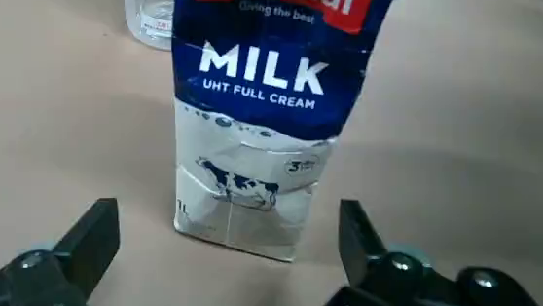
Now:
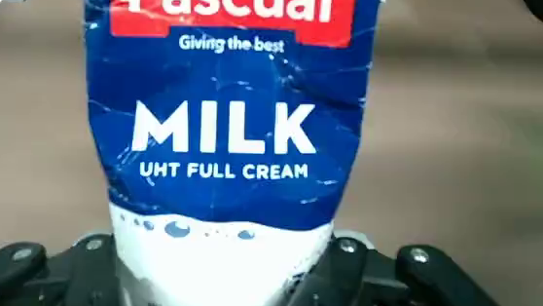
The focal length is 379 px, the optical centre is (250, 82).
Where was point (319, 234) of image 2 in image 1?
moved
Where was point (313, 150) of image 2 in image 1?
moved
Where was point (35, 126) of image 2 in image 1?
out of view
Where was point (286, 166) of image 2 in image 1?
moved
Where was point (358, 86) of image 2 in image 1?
moved
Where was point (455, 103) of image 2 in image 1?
[505, 4]
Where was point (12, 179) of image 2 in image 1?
out of view
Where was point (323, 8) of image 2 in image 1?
moved
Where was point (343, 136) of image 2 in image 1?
moved
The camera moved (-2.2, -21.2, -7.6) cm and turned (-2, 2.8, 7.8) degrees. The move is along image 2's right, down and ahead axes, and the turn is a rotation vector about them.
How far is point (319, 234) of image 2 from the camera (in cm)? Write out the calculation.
Match in image 1: it moved, so can't triangulate
Depth by eye ≈ 9.1 cm
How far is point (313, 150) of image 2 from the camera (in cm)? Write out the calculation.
Match in image 1: it moved, so can't triangulate
Depth by eye ≈ 8.2 cm
